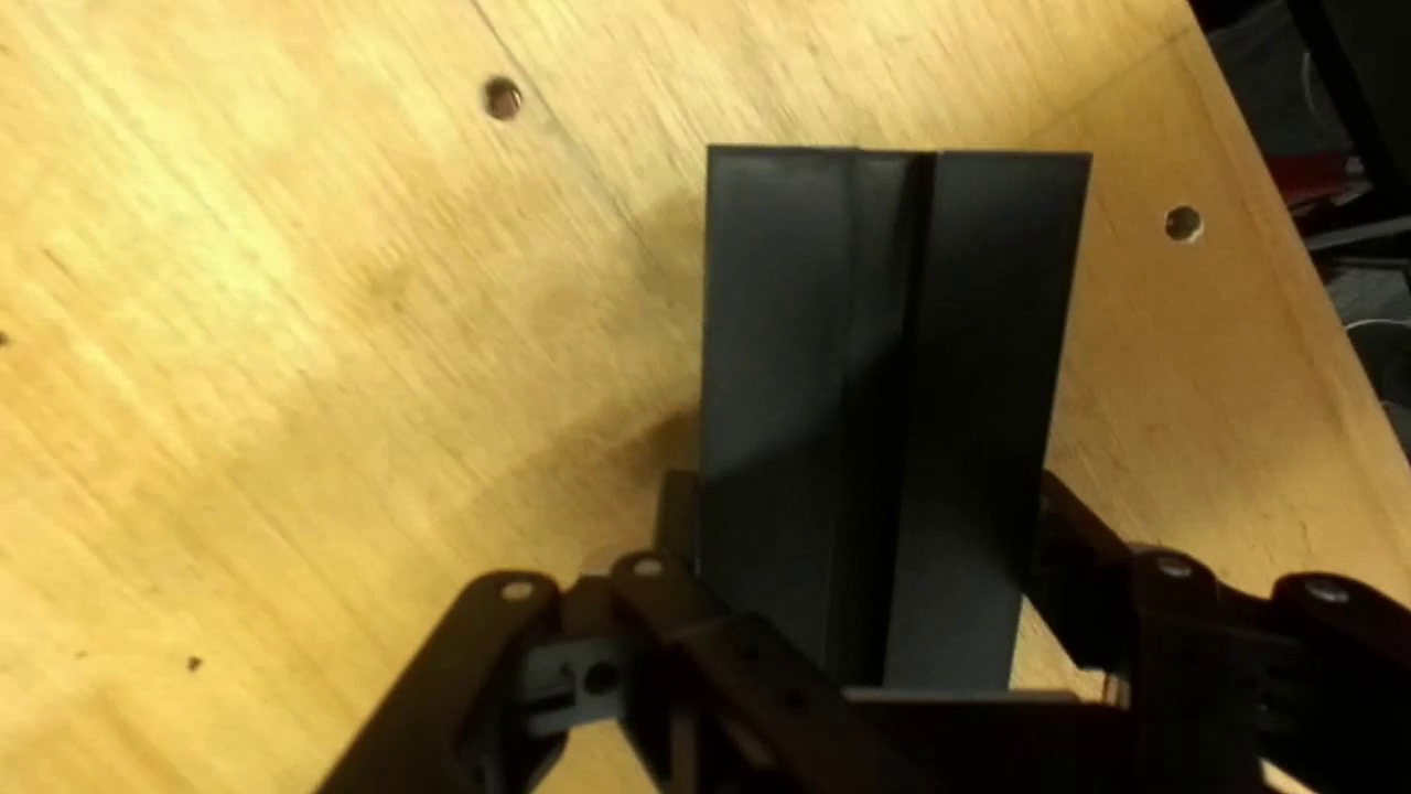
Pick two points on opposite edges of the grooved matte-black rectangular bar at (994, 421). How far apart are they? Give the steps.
Actual size ≈ 2.6 cm
Endpoints: (907, 408), (1048, 430)
Apparent size = √((1048 − 907)² + (430 − 408)²) = 143 px
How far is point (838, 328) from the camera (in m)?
0.136
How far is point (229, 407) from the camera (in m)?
0.201
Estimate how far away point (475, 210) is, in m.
0.195
